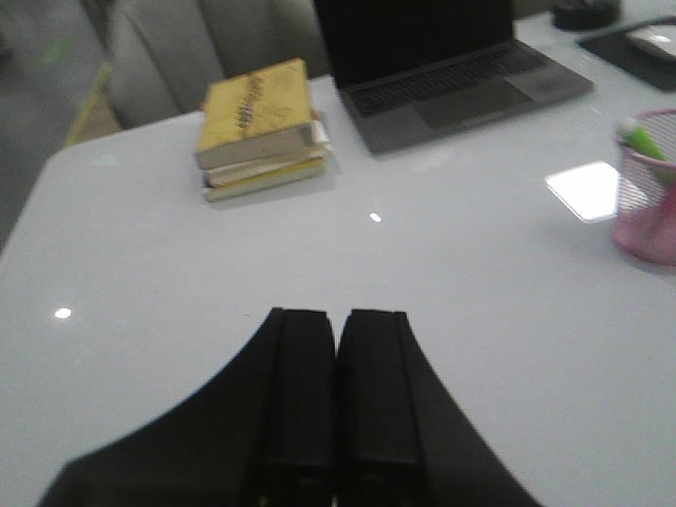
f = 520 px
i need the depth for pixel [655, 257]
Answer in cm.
41.7 centimeters
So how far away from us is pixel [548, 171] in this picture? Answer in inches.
21.8 inches
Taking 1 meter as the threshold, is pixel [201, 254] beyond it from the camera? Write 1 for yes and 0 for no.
0
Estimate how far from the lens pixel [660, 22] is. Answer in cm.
79.1 centimeters
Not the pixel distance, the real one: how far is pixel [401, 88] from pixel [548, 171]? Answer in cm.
29.4 centimeters
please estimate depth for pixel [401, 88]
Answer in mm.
773 millimeters
